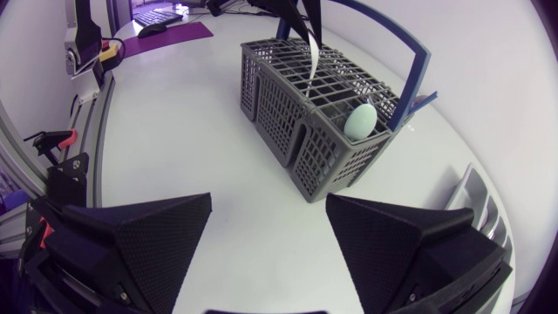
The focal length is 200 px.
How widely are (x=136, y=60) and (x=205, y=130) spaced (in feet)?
1.309

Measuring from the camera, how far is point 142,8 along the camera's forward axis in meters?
3.398

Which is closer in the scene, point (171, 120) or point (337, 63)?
point (337, 63)

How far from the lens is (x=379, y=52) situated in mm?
643

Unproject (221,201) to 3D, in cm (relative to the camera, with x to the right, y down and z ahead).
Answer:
(-6.1, 6.6, 22.9)

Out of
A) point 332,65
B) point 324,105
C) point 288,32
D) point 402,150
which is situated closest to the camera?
point 324,105

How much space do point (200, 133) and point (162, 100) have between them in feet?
0.420

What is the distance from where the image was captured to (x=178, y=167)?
0.252 m

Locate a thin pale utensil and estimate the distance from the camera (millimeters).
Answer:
(315,60), 195 millimeters

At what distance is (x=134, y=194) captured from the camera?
0.213 meters

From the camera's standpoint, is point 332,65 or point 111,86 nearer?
point 332,65

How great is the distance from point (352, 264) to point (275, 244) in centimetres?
14.8

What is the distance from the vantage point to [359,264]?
0.216 feet

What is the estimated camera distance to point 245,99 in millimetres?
318

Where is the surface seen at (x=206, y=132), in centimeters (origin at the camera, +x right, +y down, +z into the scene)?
(-10.1, -2.3, 29.9)

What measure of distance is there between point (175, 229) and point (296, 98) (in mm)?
159

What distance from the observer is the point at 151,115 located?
1.012 feet

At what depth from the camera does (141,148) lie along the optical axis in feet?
0.856
